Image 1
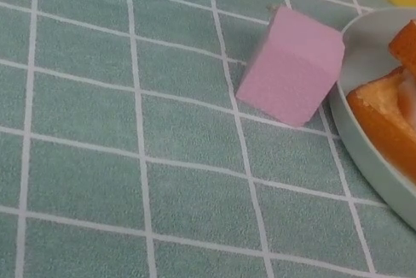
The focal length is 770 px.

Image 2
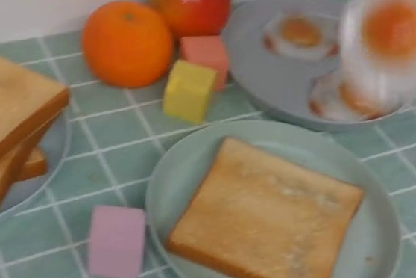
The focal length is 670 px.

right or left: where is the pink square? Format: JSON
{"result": "left"}
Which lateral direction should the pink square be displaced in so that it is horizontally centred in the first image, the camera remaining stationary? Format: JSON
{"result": "left"}
